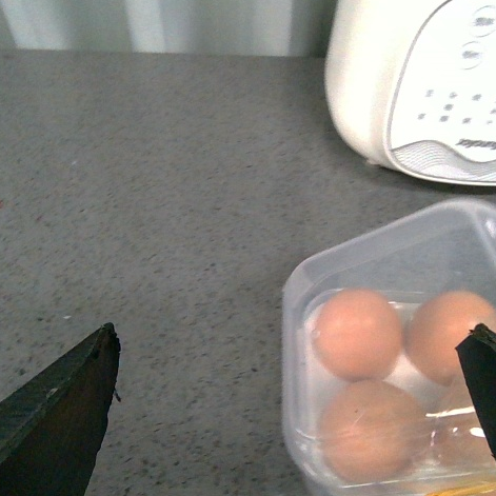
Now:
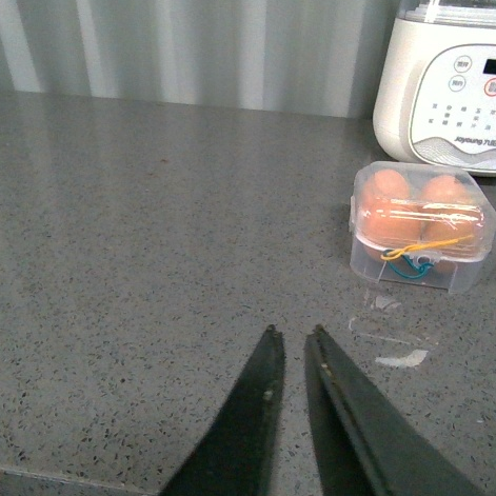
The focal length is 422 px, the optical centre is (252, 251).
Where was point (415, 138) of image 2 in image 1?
[395, 142]
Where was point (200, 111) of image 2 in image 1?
[72, 63]
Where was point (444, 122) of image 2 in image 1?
[444, 118]
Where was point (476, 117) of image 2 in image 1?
[495, 109]
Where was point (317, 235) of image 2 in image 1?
[246, 387]
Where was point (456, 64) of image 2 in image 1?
[473, 22]
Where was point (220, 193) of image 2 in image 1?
[84, 282]
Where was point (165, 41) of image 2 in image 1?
out of view
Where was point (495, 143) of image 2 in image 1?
out of view
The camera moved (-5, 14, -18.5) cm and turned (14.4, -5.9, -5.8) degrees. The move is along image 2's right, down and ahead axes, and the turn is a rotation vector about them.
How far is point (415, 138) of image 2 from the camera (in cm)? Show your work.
Match in image 1: (395, 142)
Lens distortion: small
Corrected for the turn = (395, 142) rotated by (-14.4, 5.9, 5.8) degrees = (446, 265)
Shift in y = 265 - 138 = 127 px
Pixels from centre = 265 - 251 = 14 px
Depth = (focal length * move down - pixels from centre * move ahead) / shift = (422 * 14 - 14 * (-18.5)) / 127 = (5908 - (-259)) / 127 = 6167 / 127 = 48.6 cm
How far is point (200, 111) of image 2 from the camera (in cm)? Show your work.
Match in image 1: (72, 63)
Lens distortion: small
Corrected for the turn = (72, 63) rotated by (-14.4, 5.9, 5.8) degrees = (145, 171)
Shift in y = 171 - 111 = 60 px
Pixels from centre = 171 - 251 = -80 px
Depth = (focal length * move down - pixels from centre * move ahead) / shift = (422 * 14 - (-80) * (-18.5)) / 60 = (5908 - 1480) / 60 = 4428 / 60 = 73.8 cm
